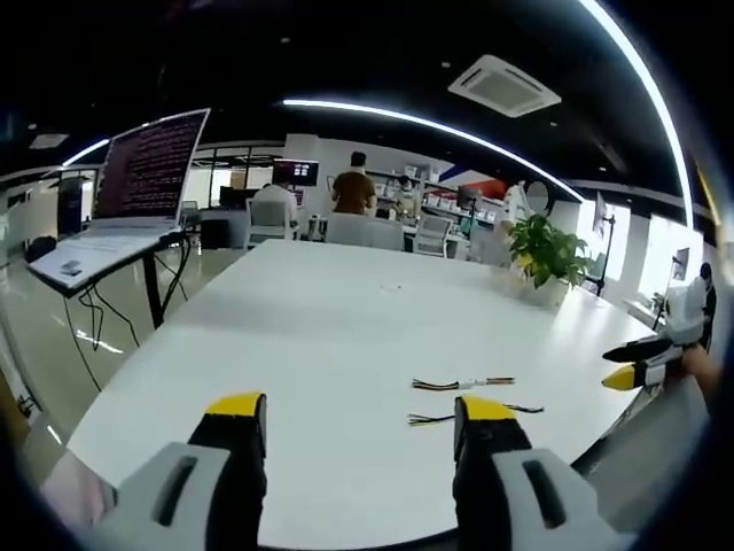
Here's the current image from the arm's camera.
Prompt: Range to the point at x=497, y=304?
Response: ~0.672 m

Prompt: Tell me how far into the scene the point at x=249, y=168 sits, measured from the camera.
Response: ~4.846 m

Prompt: Camera-to-point at x=360, y=421 range?
Response: ~0.233 m

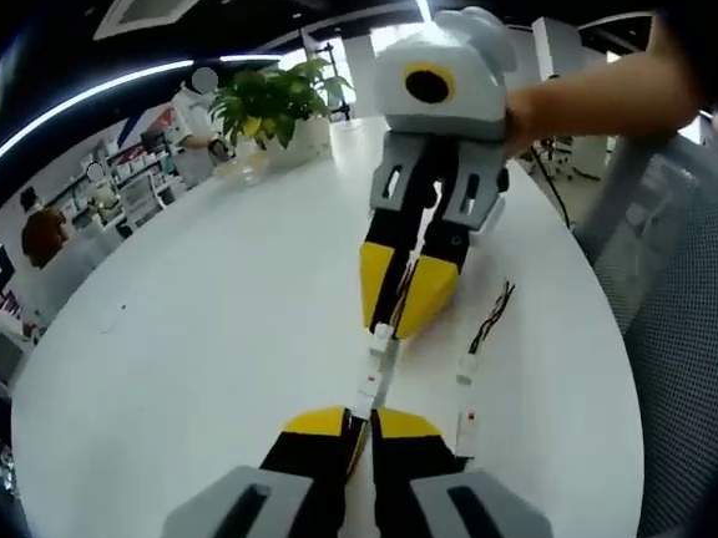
Prompt: Range to the point at x=259, y=442?
Response: ~0.125 m

Prompt: Tell me how far into the scene the point at x=440, y=112 sits, measured from the camera.
Response: ~0.127 m

Prompt: Camera-to-point at x=364, y=369 range?
Response: ~0.139 m

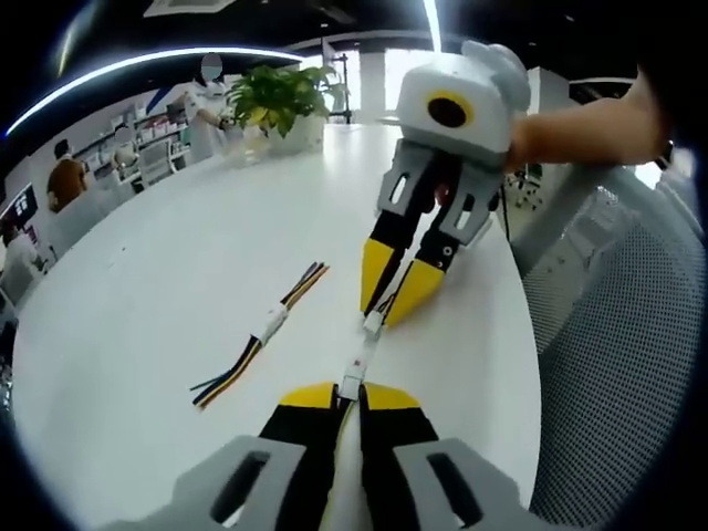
Prompt: Range to the point at x=449, y=277?
Response: ~0.205 m

Prompt: Tell me how far into the scene the point at x=230, y=453 sits, measured from the camera.
Response: ~0.044 m

Prompt: Camera-to-point at x=329, y=169 range?
Response: ~0.477 m

